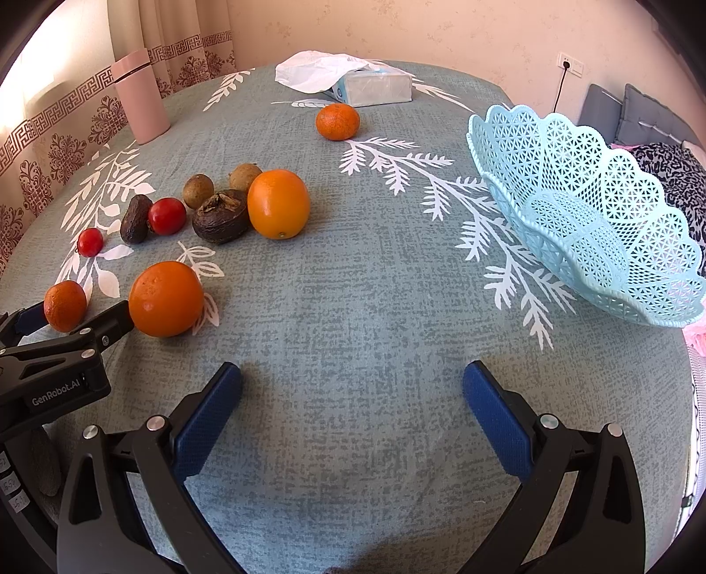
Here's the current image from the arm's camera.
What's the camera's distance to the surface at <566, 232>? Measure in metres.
That's 0.150 m.
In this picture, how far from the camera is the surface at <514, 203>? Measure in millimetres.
About 98 mm from the camera.
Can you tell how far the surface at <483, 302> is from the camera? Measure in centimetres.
The depth is 12.9 cm.
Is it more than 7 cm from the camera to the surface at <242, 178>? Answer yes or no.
Yes
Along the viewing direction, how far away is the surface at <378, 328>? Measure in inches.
The surface at <378, 328> sits about 4.8 in away.
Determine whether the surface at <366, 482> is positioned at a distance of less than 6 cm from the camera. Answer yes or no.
No
